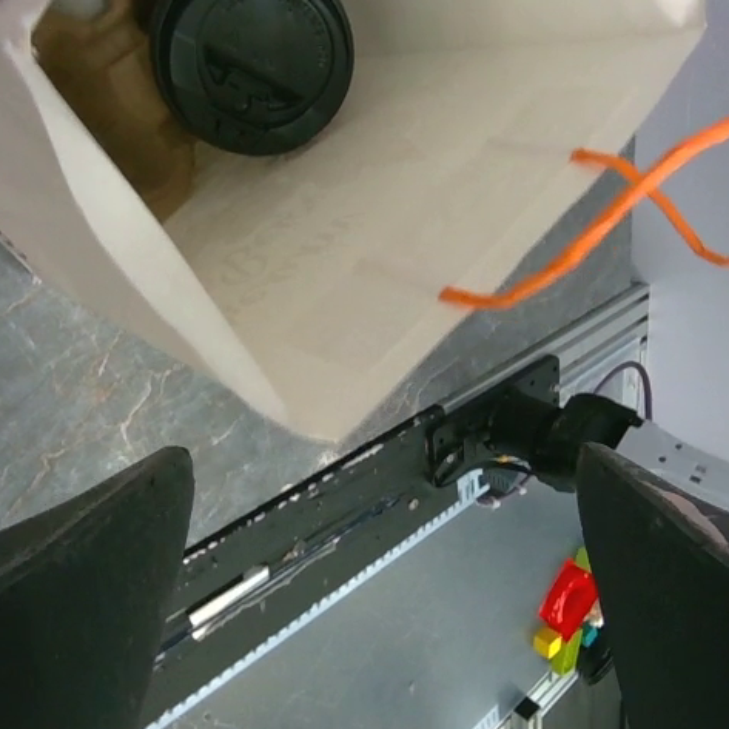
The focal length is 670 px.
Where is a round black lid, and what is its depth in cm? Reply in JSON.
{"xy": [250, 54], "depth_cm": 29.1}
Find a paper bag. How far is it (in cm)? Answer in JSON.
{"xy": [276, 268], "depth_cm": 25.5}
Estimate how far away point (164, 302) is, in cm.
14.0
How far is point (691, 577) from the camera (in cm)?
9.1
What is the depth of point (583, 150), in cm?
22.4
